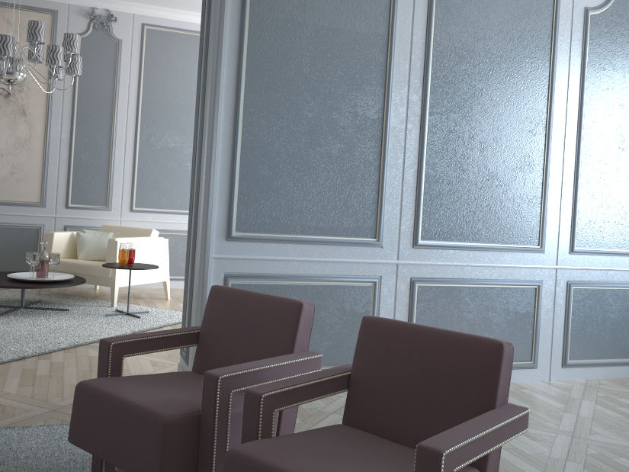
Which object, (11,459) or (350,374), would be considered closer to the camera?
(350,374)

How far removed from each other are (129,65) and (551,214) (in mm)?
4380

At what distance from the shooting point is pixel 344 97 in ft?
11.1

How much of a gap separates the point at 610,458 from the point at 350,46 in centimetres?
220

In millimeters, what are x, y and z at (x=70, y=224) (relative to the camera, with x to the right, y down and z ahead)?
(-2306, -110, 6422)

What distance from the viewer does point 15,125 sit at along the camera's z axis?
620 centimetres

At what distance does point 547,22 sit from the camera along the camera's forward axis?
3.77 metres

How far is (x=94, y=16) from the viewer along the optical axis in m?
6.34

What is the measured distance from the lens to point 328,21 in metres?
3.33

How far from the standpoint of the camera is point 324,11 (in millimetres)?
3319

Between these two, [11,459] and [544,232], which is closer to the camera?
[11,459]

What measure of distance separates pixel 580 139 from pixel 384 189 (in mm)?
1293

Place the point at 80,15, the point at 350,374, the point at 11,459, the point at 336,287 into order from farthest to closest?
the point at 80,15, the point at 336,287, the point at 11,459, the point at 350,374

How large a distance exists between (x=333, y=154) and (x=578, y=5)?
5.80ft

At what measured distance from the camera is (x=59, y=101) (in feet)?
20.7

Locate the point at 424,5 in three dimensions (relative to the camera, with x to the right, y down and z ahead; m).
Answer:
(0.58, -1.21, 3.50)

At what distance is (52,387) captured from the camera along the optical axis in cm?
323

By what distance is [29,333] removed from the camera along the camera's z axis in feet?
14.1

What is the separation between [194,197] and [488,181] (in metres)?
1.60

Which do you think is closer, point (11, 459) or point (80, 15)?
point (11, 459)

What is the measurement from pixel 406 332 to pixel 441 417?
25 cm

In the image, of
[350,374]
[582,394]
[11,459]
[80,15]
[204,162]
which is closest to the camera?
[350,374]

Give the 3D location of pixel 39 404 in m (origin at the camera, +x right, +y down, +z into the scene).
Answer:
(-1.19, 0.73, 2.98)
